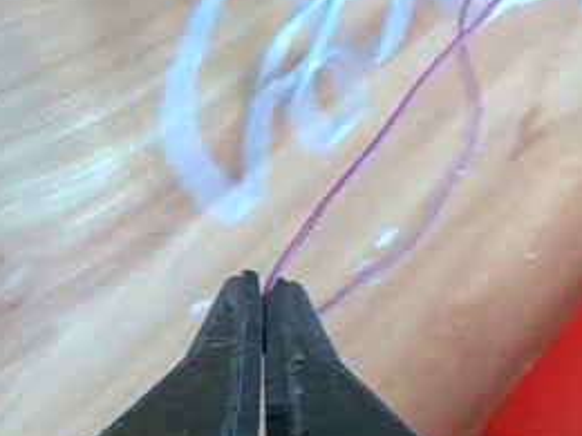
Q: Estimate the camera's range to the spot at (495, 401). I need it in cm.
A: The camera is separated from the spot at (495, 401) by 34.1 centimeters.
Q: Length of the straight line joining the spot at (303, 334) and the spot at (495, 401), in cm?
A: The straight-line distance between the spot at (303, 334) and the spot at (495, 401) is 23.6 centimeters.
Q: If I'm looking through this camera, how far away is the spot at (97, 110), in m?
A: The spot at (97, 110) appears at a camera distance of 0.213 meters.
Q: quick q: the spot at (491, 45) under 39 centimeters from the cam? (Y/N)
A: Y
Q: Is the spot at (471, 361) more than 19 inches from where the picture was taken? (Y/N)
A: N
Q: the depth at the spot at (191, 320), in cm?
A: The spot at (191, 320) has a depth from the camera of 24.1 centimeters.
